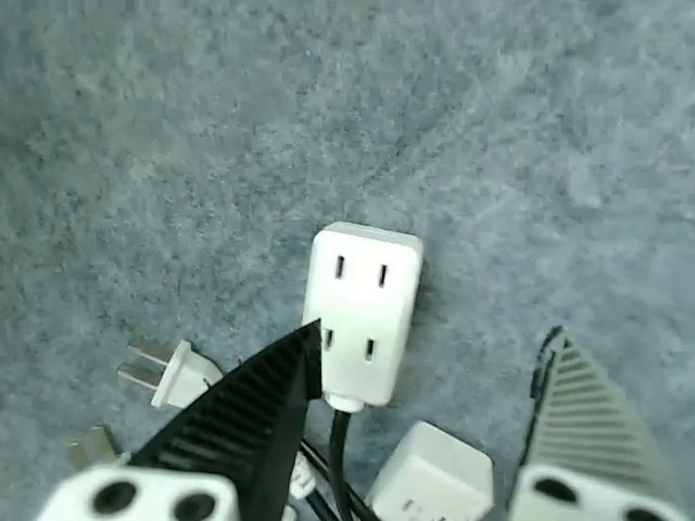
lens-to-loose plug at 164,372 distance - 179 mm
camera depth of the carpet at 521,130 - 129 mm
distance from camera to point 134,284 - 169 mm
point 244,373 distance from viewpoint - 104 mm
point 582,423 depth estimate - 88 mm
